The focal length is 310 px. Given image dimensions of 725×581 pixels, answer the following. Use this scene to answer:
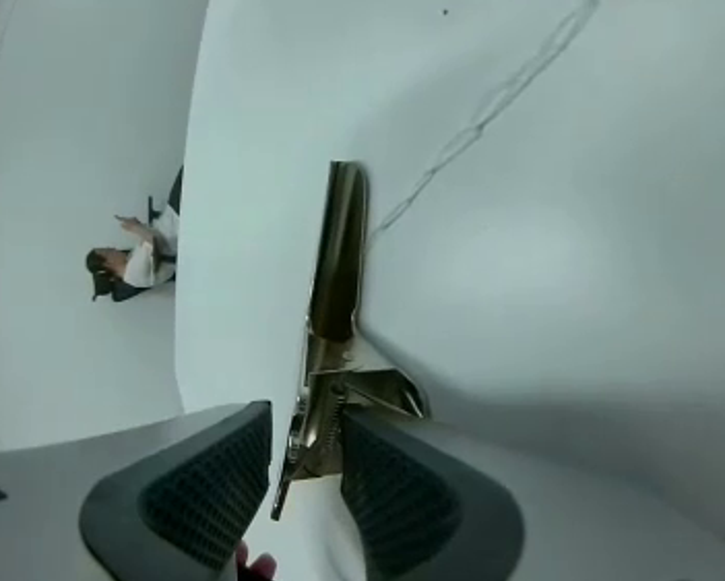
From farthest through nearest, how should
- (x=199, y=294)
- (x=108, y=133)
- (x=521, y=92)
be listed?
(x=108, y=133) → (x=199, y=294) → (x=521, y=92)

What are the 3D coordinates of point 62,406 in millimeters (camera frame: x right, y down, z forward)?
(-2127, 947, 1622)

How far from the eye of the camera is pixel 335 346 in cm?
12.4

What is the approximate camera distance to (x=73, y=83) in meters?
1.429

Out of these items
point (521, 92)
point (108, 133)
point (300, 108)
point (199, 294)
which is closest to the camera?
point (521, 92)

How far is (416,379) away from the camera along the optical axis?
0.118 m

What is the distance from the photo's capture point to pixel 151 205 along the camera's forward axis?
1.909 m

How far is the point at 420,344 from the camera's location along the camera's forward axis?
0.332ft

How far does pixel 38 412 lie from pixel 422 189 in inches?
113.68

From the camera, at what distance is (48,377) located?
1.552 metres

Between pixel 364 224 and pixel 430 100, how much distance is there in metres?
0.053

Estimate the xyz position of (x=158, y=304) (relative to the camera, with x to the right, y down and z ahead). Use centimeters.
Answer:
(-153.5, 14.7, 205.8)

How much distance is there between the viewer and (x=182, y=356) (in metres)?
0.532

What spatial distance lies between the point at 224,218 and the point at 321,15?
19.4 cm

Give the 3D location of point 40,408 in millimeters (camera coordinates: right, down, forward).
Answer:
(-2268, 969, 1509)

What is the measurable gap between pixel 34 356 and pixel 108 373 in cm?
57.1

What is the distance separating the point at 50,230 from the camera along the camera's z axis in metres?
1.507

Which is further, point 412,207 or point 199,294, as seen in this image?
point 199,294

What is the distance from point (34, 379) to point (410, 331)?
109.32 inches

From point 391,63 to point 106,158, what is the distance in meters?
2.644

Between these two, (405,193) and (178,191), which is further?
(178,191)

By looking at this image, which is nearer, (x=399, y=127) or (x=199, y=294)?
(x=399, y=127)

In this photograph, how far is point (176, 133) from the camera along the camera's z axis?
2.031 metres
